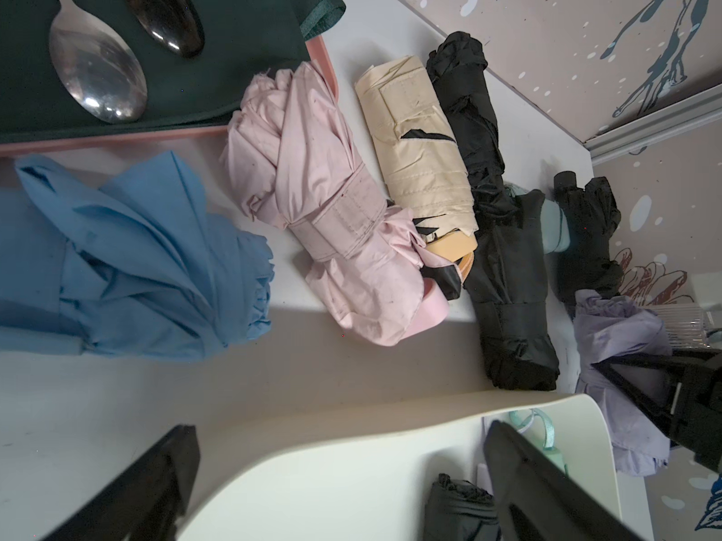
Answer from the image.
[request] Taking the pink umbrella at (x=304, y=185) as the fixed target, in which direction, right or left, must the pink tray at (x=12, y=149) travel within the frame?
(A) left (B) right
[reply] B
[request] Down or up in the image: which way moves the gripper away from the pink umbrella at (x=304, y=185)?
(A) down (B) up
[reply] A
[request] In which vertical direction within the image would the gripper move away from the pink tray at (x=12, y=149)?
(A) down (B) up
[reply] A
